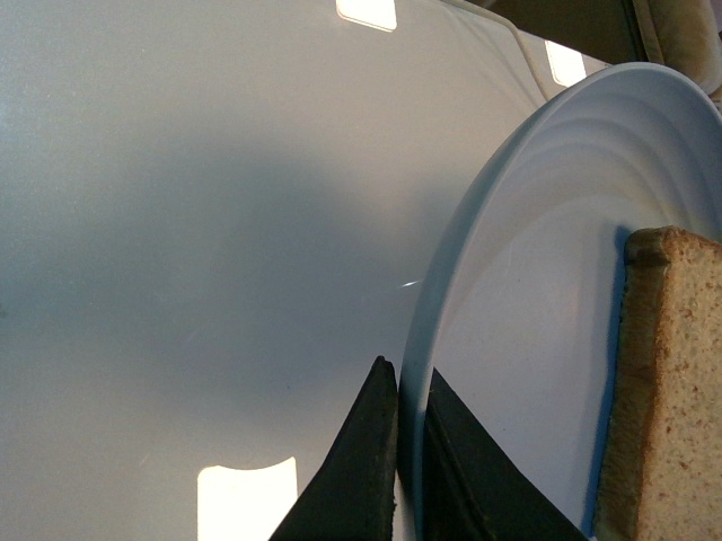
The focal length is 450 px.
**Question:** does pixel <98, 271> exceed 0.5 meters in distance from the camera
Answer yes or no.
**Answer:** No.

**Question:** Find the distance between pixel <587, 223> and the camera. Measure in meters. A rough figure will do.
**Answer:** 0.15 meters.

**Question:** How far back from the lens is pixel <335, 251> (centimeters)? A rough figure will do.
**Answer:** 36 centimeters.

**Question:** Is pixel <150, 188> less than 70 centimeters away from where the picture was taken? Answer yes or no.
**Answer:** Yes.

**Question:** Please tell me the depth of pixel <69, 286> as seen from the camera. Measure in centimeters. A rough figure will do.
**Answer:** 27 centimeters.

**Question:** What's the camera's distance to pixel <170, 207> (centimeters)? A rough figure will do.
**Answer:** 31 centimeters.

